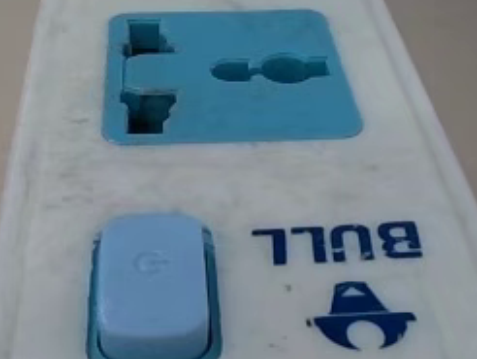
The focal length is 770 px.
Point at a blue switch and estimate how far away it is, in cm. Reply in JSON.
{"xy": [150, 293], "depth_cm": 7.0}
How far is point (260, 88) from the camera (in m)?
0.10
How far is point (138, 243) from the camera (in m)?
0.07
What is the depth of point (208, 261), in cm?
7.6
